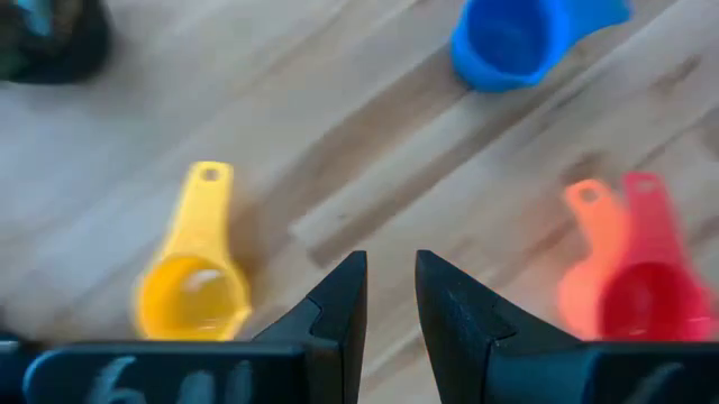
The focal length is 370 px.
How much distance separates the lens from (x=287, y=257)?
29.2 centimetres

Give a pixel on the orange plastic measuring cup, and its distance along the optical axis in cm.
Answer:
(584,279), 27.2 cm

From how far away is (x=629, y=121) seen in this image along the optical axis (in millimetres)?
307

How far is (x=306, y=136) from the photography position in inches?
11.63

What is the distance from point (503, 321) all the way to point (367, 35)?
286mm

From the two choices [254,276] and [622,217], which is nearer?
[622,217]

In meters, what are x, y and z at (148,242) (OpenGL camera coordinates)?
(-0.170, -0.030, -0.288)

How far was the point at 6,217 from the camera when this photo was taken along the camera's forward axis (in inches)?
11.22

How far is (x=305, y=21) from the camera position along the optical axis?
0.977 feet

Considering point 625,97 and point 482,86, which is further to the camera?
point 625,97

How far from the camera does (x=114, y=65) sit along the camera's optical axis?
0.953 feet

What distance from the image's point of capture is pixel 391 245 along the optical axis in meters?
0.296

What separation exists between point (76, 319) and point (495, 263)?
0.339 metres

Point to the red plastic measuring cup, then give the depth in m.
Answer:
(642,294), 0.271 m

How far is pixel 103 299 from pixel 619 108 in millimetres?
454

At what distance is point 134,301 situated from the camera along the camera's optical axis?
287 millimetres

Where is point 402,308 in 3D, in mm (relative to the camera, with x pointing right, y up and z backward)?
(33, -83, -295)

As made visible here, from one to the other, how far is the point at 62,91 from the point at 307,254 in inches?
9.29
